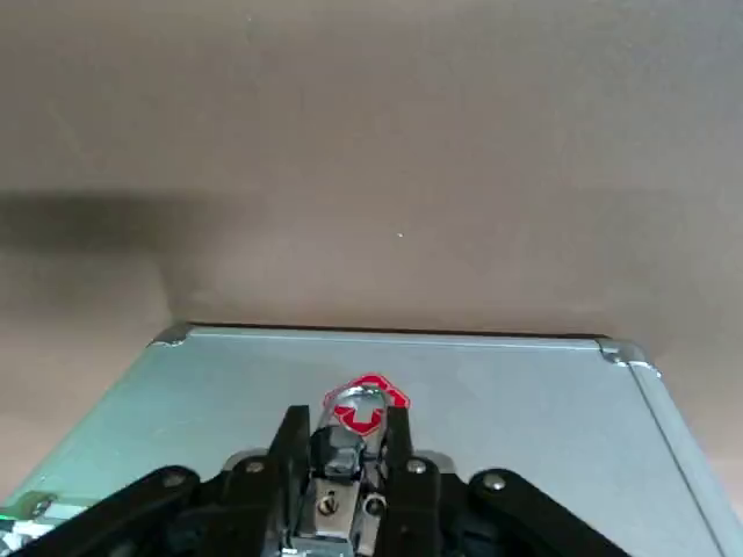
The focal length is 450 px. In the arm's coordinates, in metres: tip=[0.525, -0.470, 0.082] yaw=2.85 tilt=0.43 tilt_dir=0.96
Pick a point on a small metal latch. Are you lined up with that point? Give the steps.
Small metal latch: at (345, 441)
Spot straight below the gripper: (354, 412)
Offset right in the image ≈ 0.001 m
Offset up in the image ≈ 0.010 m, after correcting for the viewing angle (in raw pixels, the point is below the landing spot)
Image right, in the arm's axes = (cos(yaw), sin(yaw)) = (cos(2.85), sin(2.85)) = (-0.958, 0.287)
Image up, in the arm's axes = (-sin(yaw), cos(yaw)) = (-0.287, -0.958)
Move = offset right × image right + offset up × image up = 0.001 × (-0.958, 0.287) + 0.010 × (-0.287, -0.958) = (-0.004, -0.009) m
New position = tip + move = (0.525, -0.470) + (-0.004, -0.009) = (0.521, -0.479) m
Length of the move = √((-0.004)² + (-0.009)²) = 0.010 m
Lined up (within 0.02 m)? 0.010 < 0.02, so yes
